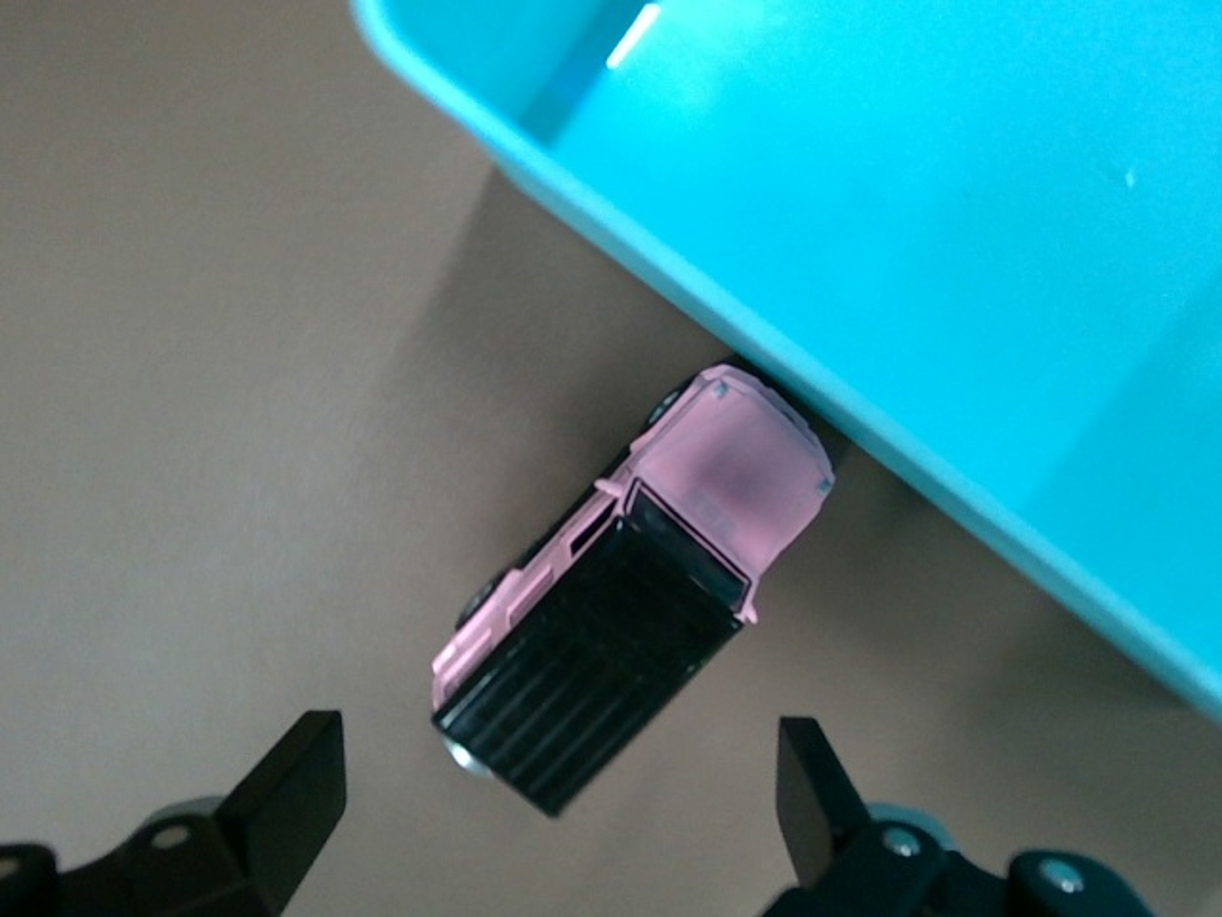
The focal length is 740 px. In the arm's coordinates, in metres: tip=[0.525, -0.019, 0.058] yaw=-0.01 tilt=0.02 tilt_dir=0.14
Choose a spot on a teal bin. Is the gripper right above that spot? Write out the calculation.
Teal bin: pixel (944, 209)
Going straight down, the gripper lands at: (569, 695)
Gap right in the picture ≈ 0.112 m
Gap up in the picture ≈ 0.125 m
Picture right, in the arm's axes = (cos(yaw), sin(yaw)) = (cos(-0.01), sin(-0.01)) = (1.000, -0.010)
Picture up, in the arm's axes = (-sin(yaw), cos(yaw)) = (0.010, 1.000)
Move = gap right · picture right + gap up · picture up = 0.112 · (1.000, -0.010) + 0.125 · (0.010, 1.000) = (0.113, 0.124) m
New position = tip + move = (0.525, -0.019) + (0.113, 0.124) = (0.638, 0.105) m
Length of the move = √(0.113² + 0.124²) = 0.168 m
Lined up (within 0.02 m)? 0.168 ≥ 0.02, so no
